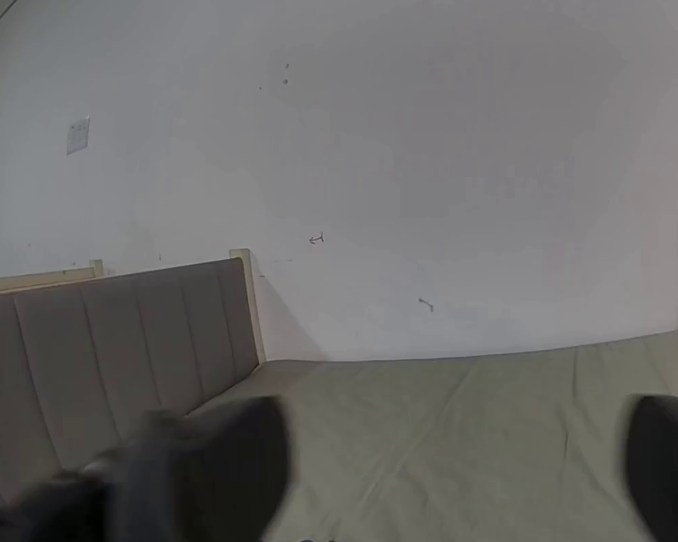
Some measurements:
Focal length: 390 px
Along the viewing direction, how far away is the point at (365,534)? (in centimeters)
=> 45.1 cm
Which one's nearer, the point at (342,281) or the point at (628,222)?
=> the point at (628,222)
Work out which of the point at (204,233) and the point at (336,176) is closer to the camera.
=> the point at (336,176)
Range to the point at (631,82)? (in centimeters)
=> 81.4 cm
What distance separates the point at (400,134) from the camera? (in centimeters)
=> 110.0 cm
